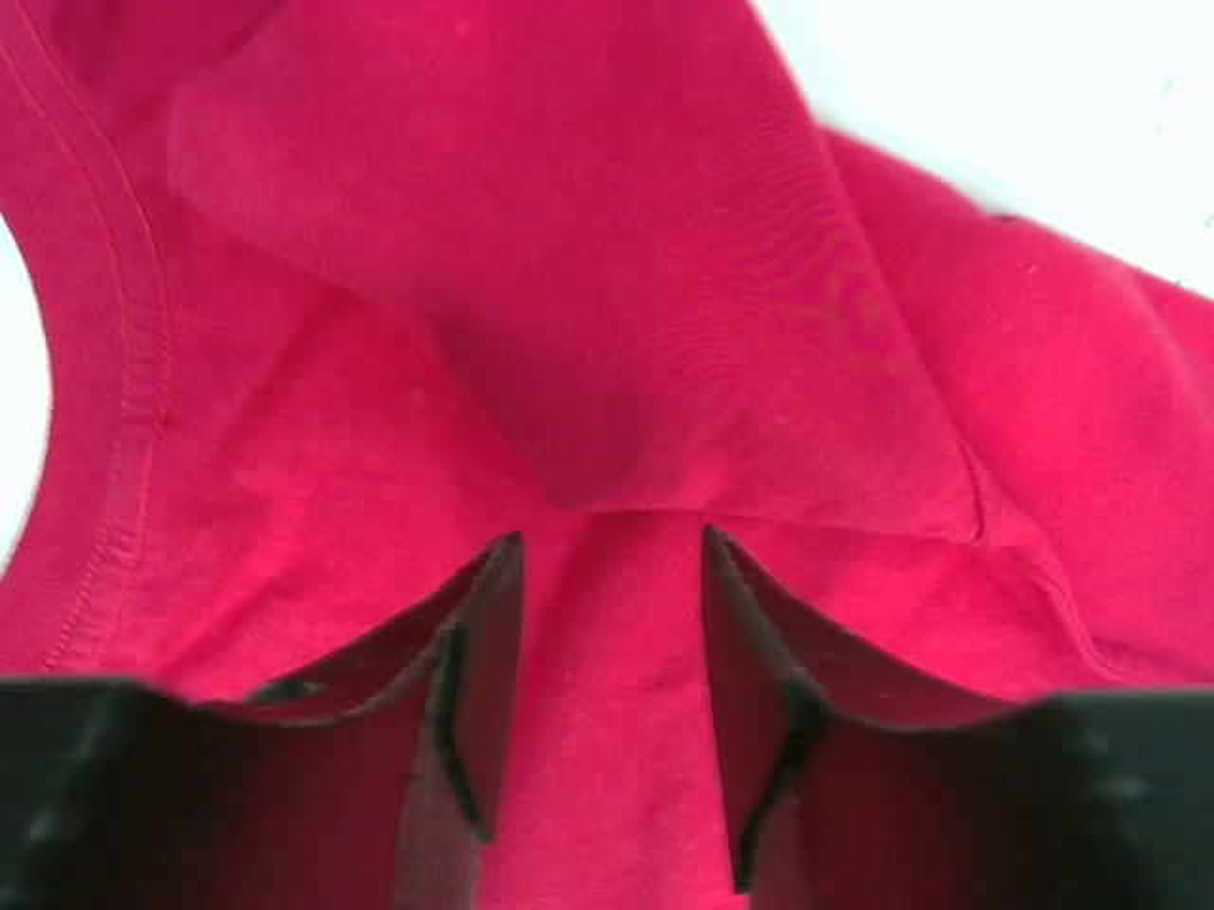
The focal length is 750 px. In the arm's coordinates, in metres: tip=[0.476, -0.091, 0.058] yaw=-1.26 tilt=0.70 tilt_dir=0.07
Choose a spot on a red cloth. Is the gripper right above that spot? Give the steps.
Red cloth: at (406, 283)
Where the gripper would land: (589, 515)
Gap right in the picture: about -0.039 m
Gap up in the picture: about 0.053 m
Picture right, in the arm's axes = (cos(yaw), sin(yaw)) = (cos(-1.26), sin(-1.26)) = (0.306, -0.952)
Picture up, in the arm's axes = (-sin(yaw), cos(yaw)) = (0.952, 0.306)
Move = gap right * picture right + gap up * picture up = -0.039 * (0.306, -0.952) + 0.053 * (0.952, 0.306) = (0.039, 0.053) m
Target = tip + move = (0.476, -0.091) + (0.039, 0.053) = (0.515, -0.038) m
Length of the move = sqrt(0.039^2 + 0.053^2) = 0.066 m
Lined up (within 0.02 m)? 0.066 >= 0.02, so no
